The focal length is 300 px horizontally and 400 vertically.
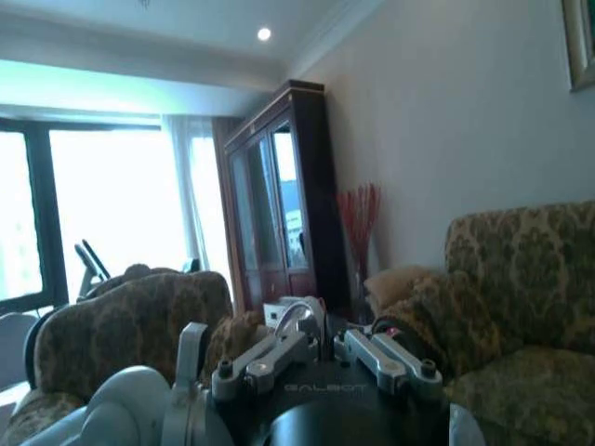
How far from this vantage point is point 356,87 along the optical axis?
270.8 cm

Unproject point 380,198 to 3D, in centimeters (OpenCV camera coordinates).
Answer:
(69.4, -18.5, 259.3)

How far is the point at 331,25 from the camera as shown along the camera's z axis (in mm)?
2885

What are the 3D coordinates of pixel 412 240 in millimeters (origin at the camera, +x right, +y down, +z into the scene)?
(889, 77, 2385)

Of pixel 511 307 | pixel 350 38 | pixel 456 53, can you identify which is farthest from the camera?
pixel 350 38

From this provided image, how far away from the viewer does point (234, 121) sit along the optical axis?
4172 mm

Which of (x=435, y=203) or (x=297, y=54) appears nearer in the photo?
(x=435, y=203)

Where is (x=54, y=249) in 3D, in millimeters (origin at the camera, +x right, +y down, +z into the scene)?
(-2786, 192, 3425)

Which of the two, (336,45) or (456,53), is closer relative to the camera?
(456,53)

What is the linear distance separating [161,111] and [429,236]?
3.052m

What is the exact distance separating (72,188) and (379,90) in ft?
11.239

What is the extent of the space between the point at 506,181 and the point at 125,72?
299.7cm

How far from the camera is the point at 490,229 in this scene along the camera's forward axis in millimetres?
1662

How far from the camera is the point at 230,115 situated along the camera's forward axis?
13.169 feet

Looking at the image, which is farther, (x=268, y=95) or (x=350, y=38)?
(x=268, y=95)

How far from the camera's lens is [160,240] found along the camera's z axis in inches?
151.05

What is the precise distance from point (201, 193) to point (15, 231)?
1.951 m

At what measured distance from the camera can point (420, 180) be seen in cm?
228.5

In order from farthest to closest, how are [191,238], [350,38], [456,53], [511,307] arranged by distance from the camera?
1. [191,238]
2. [350,38]
3. [456,53]
4. [511,307]

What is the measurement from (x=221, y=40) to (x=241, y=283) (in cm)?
222.6

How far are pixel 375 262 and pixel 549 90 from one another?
4.897 ft

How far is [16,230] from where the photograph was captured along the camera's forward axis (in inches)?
128.75

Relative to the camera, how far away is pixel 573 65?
1.546 meters
